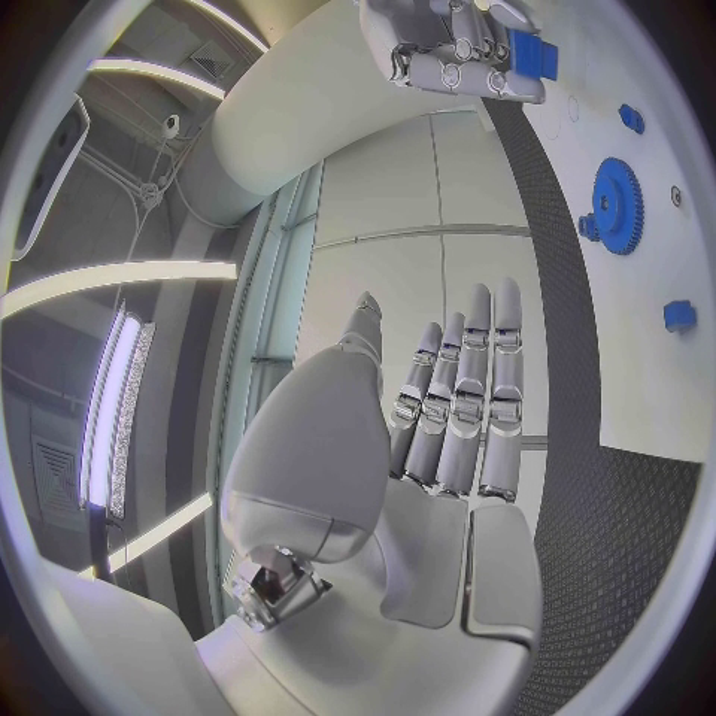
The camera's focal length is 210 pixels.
The actual distance between pixel (x=185, y=425) and pixel (x=319, y=214) is close to 1.9 m.
From where the picture was taken, pixel (x=185, y=425) is about 1.4 m away.
With pixel (x=415, y=231) set to zero depth, pixel (x=245, y=393) sits at 0.7 m.
Measured in 3D, the distance from pixel (x=245, y=393) to pixel (x=209, y=437) is 0.5 m.
From the viewpoint of this photo, pixel (x=179, y=316) is 1.4 m away.
Pixel (x=197, y=521) and pixel (x=179, y=316) are 1.6 m apart.
